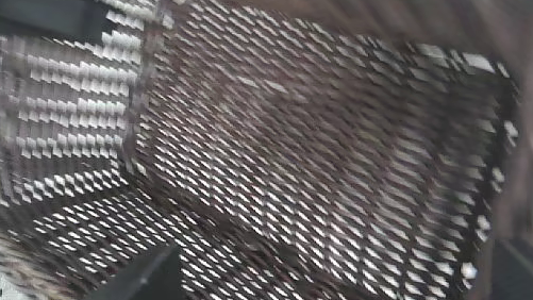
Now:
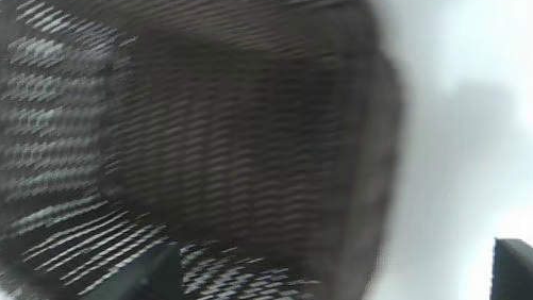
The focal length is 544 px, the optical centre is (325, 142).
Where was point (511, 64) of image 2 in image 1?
out of view
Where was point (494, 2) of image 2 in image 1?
out of view
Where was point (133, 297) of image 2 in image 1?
on the gripper
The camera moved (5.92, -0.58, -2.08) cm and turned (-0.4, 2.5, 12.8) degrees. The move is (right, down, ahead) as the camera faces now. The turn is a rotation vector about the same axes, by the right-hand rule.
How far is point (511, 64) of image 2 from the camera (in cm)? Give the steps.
Match in image 1: out of view, so can't triangulate
Estimated depth ≈ 28.1 cm
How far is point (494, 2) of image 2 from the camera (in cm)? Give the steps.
Match in image 1: out of view, so can't triangulate
Estimated depth ≈ 28.7 cm
